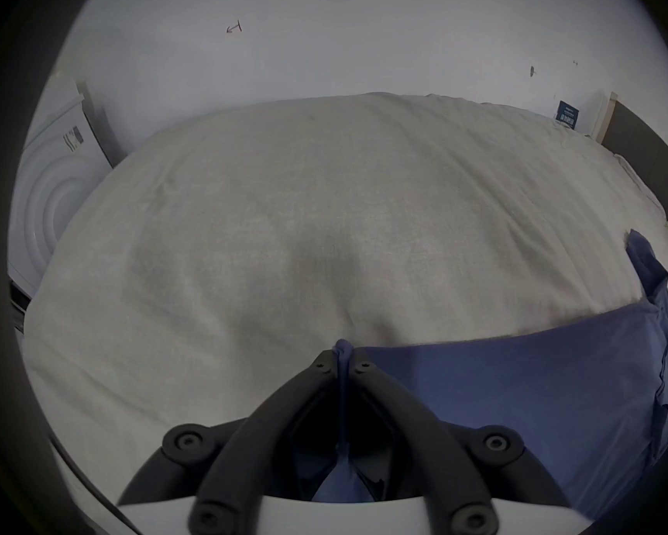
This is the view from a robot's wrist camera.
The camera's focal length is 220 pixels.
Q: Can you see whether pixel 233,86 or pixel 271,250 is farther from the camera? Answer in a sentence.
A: Ranking pixel 233,86 and pixel 271,250 by depth, the farther comes out as pixel 233,86.
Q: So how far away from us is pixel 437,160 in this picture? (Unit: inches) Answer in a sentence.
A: The camera is separated from pixel 437,160 by 9.1 inches.
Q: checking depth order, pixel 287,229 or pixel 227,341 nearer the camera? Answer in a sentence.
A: Comparing pixel 287,229 and pixel 227,341, the smaller distance from the camera belongs to pixel 227,341.
